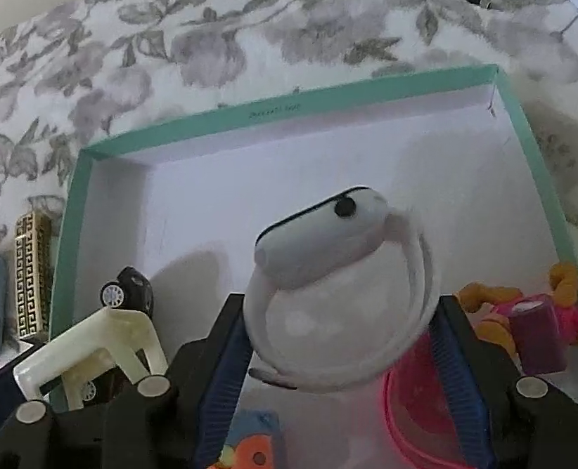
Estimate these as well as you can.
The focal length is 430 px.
<question>What is the depth value of the point at 420,208, in mm?</question>
<answer>about 197 mm</answer>
<question>Can you tell how far the point at 488,385 is from the camera, in mm?</question>
<answer>about 80 mm</answer>
<question>I'm trying to figure out if the point at 350,206 or the point at 190,185 is closer to the camera. Which?</question>
<answer>the point at 350,206</answer>
<question>I'd like the distance from the camera to the point at 470,439. Give it in mm.</question>
<answer>about 76 mm</answer>
<question>Is the point at 160,96 or the point at 338,262 the nearer one?</question>
<answer>the point at 338,262</answer>
<question>How far off is the point at 160,96 from the point at 350,206, in mm?</question>
<answer>about 211 mm</answer>
<question>How far apart are the point at 470,439 and the point at 190,185 in real space, point to point, in mm?</question>
<answer>about 193 mm</answer>
